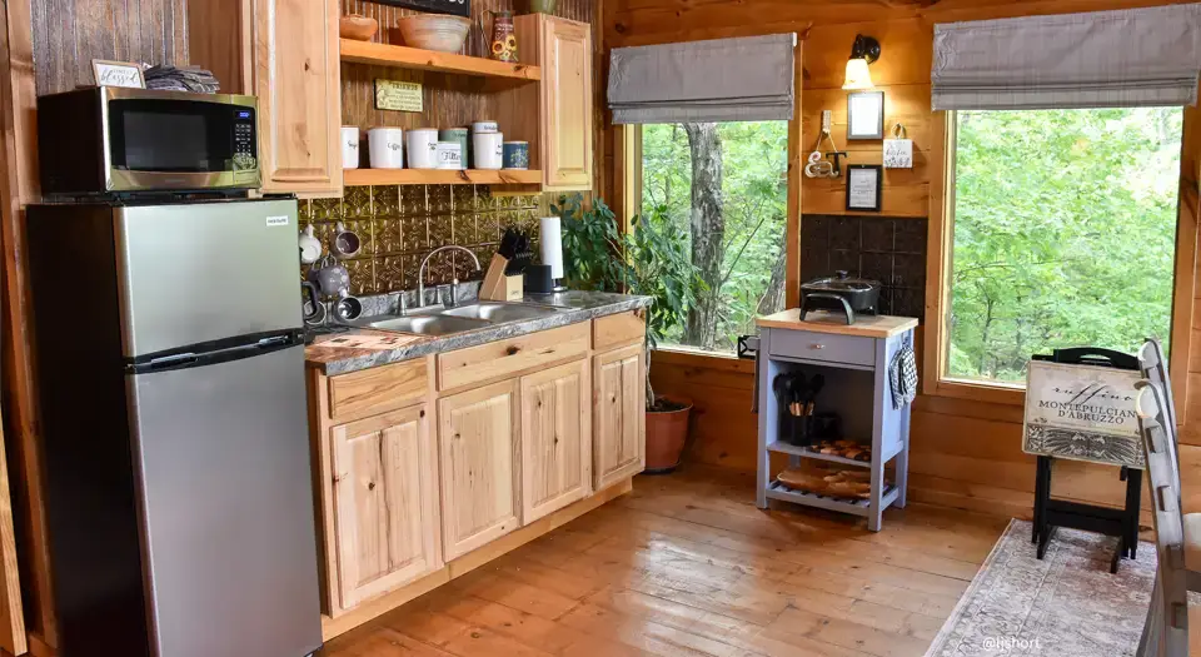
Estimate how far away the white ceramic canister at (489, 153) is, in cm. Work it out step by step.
Edge pixels: (487, 131), (487, 169)
Physical size ≈ 14.2 cm
Size in the image = 169 - 131 = 38 px
Focal length ≈ 1040 px
Distance = focal length × physical size / size in the image = 1040 × 14.2 / 38 = 388.6 cm
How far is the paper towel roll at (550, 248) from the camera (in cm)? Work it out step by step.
Edge pixels: (550, 216), (553, 280)
Physical size ≈ 26.7 cm
Size in the image = √((553 - 550)² + (280 - 216)²) = 64 px
Distance = focal length × physical size / size in the image = 1040 × 26.7 / 64 = 433.9 cm
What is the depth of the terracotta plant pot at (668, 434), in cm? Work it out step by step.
Edge pixels: (666, 397), (659, 473)
Physical size ≈ 34.1 cm
Size in the image = √((666 - 659)² + (473 - 397)²) = 76 px
Distance = focal length × physical size / size in the image = 1040 × 34.1 / 76 = 466.6 cm
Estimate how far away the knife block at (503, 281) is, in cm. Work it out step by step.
Edge pixels: (499, 253), (499, 301)
Physical size ≈ 19.3 cm
Size in the image = 301 - 253 = 48 px
Distance = focal length × physical size / size in the image = 1040 × 19.3 / 48 = 418.2 cm
